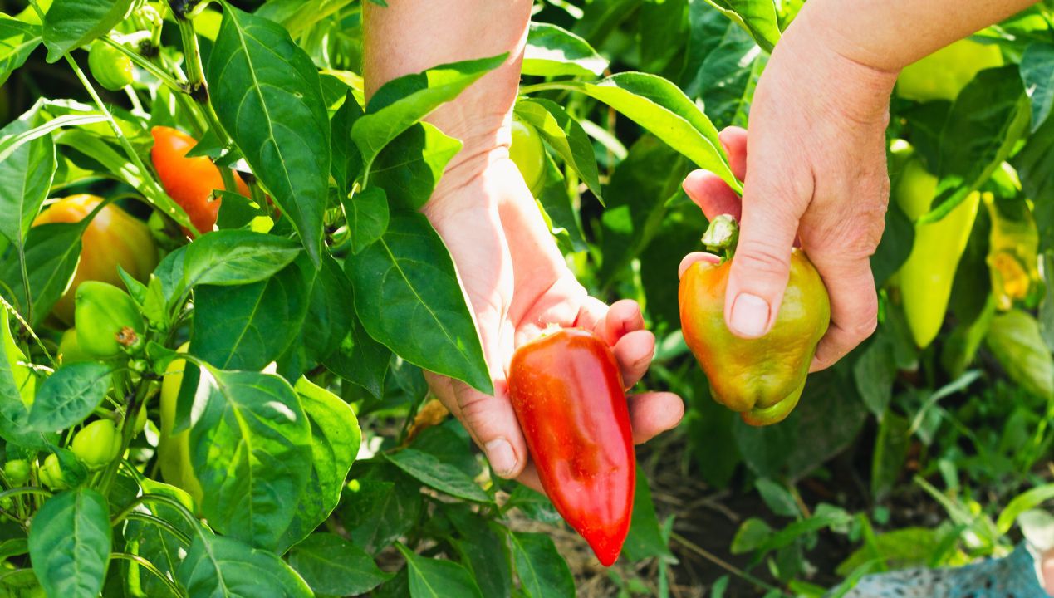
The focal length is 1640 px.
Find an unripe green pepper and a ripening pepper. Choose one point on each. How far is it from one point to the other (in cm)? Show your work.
Unripe green pepper: pixel (752, 359), depth ≈ 77.7 cm
Ripening pepper: pixel (579, 433), depth ≈ 77.4 cm
Difference across the image ≈ 9.0 cm
Depth difference = 77.7 − 77.4 = 0.3 cm
Total distance = √(difference across the image² + depth difference²) = √(9.0² + 0.3²) = 9.0 cm
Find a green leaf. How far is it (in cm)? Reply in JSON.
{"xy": [664, 117], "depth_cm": 73.6}
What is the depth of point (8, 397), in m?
0.641
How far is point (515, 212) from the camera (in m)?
0.831
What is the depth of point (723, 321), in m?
0.771
